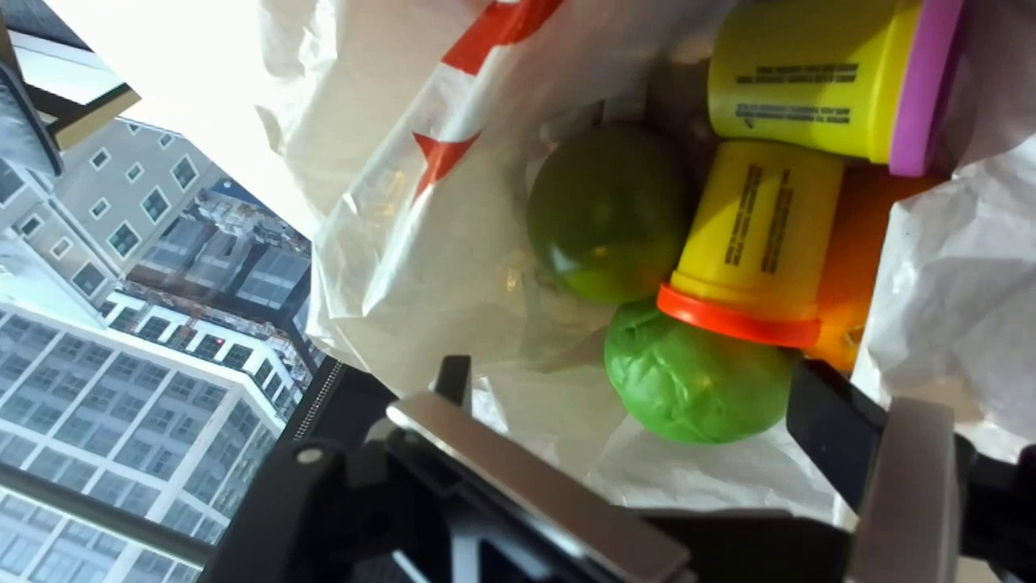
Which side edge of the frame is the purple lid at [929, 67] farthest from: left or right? Left
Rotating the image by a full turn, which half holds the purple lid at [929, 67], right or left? Right
